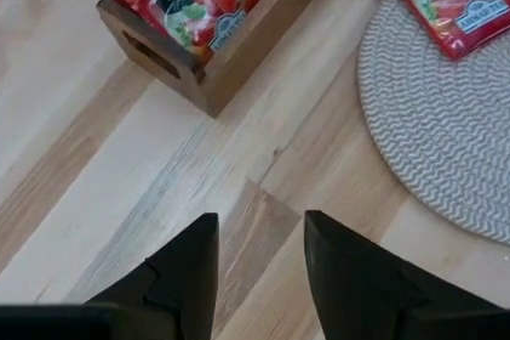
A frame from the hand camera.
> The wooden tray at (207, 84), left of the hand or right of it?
Left
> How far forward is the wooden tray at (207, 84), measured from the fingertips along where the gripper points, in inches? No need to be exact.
Around 5 inches
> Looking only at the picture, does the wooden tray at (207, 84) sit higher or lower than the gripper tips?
Higher
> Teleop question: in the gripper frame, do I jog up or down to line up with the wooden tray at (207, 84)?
Up
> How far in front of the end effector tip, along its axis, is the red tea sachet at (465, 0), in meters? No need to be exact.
Around 0.16 meters
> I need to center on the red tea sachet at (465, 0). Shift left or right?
Right
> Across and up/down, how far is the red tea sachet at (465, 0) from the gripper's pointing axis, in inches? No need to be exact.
5 inches to the right, 3 inches up
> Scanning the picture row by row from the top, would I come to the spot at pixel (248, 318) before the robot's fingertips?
No
